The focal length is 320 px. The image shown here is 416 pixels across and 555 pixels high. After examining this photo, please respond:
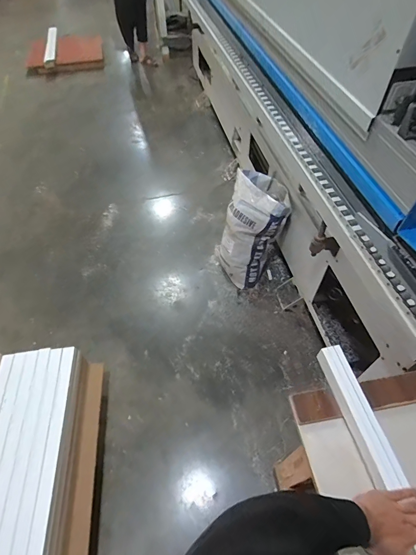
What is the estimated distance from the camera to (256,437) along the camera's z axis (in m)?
1.455

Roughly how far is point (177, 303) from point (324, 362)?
1.176m

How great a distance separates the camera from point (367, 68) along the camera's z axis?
0.962 metres

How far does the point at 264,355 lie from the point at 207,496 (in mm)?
678

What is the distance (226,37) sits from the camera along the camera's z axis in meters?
2.002

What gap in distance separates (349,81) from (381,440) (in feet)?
3.355

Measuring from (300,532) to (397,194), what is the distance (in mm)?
924

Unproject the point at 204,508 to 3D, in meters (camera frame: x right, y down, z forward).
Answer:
(-0.015, 0.945, 1.315)

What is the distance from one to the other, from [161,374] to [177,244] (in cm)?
87.5

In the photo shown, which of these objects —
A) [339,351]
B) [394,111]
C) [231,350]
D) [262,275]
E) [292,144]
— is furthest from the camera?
[262,275]

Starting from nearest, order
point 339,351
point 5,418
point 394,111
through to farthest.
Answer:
point 339,351 < point 394,111 < point 5,418

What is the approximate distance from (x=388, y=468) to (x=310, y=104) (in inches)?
49.68

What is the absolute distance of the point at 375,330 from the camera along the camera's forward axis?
1130mm

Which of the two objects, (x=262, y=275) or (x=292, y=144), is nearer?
(x=292, y=144)

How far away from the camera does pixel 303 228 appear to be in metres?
1.599

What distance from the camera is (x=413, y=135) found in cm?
89.4

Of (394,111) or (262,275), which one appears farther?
(262,275)

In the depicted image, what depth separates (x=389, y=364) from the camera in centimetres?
111.1

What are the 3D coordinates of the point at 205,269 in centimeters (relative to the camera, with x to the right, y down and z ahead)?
(-1.4, -4.8, 202.8)

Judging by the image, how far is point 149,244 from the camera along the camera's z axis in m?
2.130

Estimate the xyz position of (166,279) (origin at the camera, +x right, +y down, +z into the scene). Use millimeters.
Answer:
(-255, 11, 1987)

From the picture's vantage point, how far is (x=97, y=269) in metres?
1.927

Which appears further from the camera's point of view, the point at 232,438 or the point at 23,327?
the point at 23,327
